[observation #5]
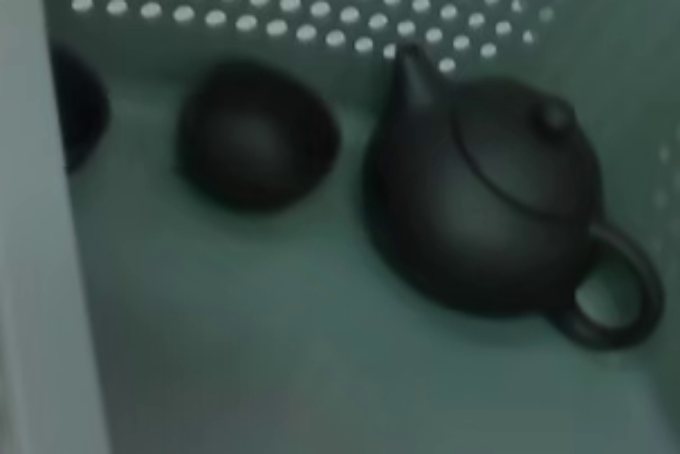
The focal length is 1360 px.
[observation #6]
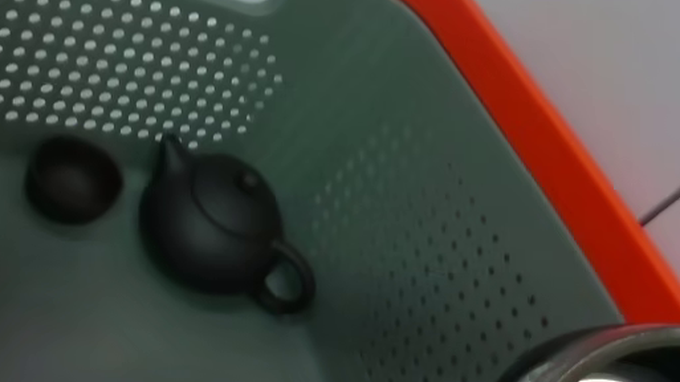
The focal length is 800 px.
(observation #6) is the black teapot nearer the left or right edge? left
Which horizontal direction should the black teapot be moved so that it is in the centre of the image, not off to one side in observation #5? left
